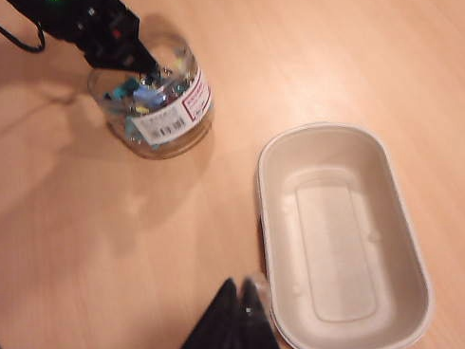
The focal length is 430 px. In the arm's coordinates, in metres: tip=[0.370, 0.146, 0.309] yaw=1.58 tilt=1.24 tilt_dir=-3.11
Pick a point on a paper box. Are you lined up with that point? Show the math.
Paper box: at (341, 237)
Going straight down, the gripper lands: below the picture
Offset right in the picture ≈ 0.042 m
Offset up in the picture ≈ 0.134 m
Picture right, in the arm's axes = (cos(yaw), sin(yaw)) = (cos(1.58), sin(1.58)) = (-0.009, 1.000)
Picture up, in the arm's axes = (-sin(yaw), cos(yaw)) = (-1.000, -0.009)
Move = offset right × picture right + offset up × picture up = 0.042 × (-0.009, 1.000) + 0.134 × (-1.000, -0.009) = (-0.134, 0.041) m
Goal = tip + move = (0.370, 0.146) + (-0.134, 0.041) = (0.236, 0.187) m
Distance to move = √((-0.134)² + 0.041²) = 0.140 m
Lined up (within 0.02 m)? 0.140 ≥ 0.02, so no
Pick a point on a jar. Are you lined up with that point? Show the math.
Jar: at (160, 108)
Going straight down, the gripper lands: below the picture
Offset right in the picture ≈ -0.113 m
Offset up in the picture ≈ 0.220 m
Picture right, in the arm's axes = (cos(yaw), sin(yaw)) = (cos(1.58), sin(1.58)) = (-0.009, 1.000)
Picture up, in the arm's axes = (-sin(yaw), cos(yaw)) = (-1.000, -0.009)
Move = offset right × picture right + offset up × picture up = -0.113 × (-0.009, 1.000) + 0.220 × (-1.000, -0.009) = (-0.219, -0.115) m
Goal = tip + move = (0.370, 0.146) + (-0.219, -0.115) = (0.151, 0.031) m
Distance to move = √((-0.219)² + (-0.115)²) = 0.247 m
Lined up (within 0.02 m)? 0.247 ≥ 0.02, so no
